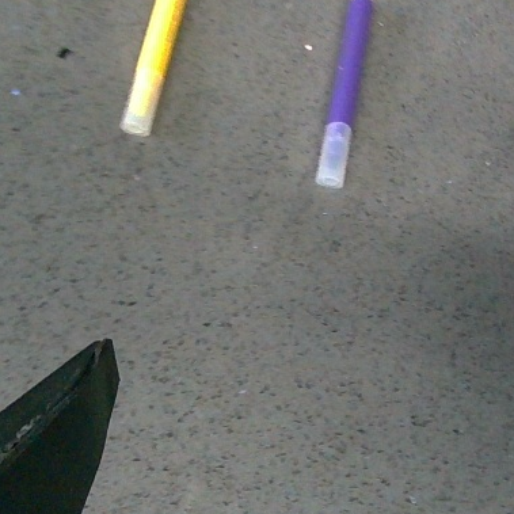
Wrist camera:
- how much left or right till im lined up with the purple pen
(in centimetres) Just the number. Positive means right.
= +2.9
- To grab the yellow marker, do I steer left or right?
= left
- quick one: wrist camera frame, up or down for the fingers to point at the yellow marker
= up
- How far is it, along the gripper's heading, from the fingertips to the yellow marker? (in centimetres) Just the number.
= 26.5
